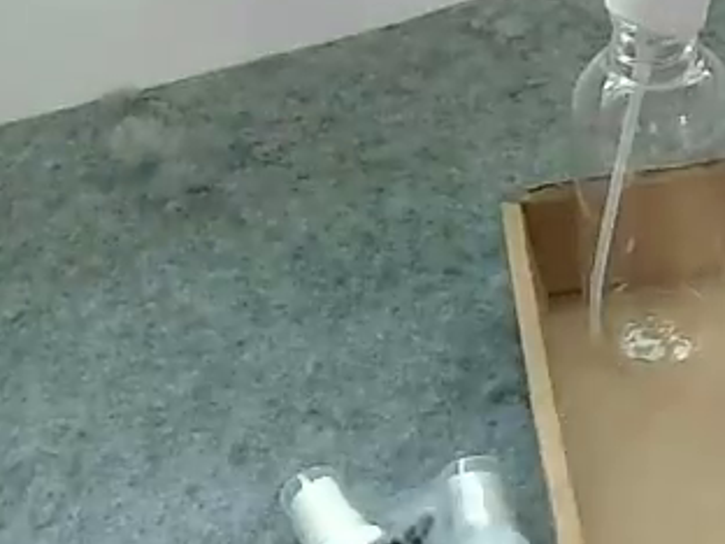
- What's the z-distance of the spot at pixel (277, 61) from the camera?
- Roughly 45.6 cm.
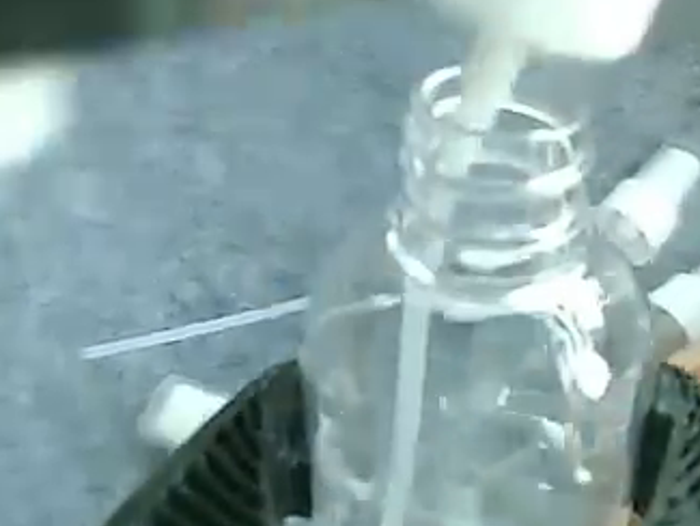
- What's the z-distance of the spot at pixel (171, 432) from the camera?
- Roughly 25.2 cm.
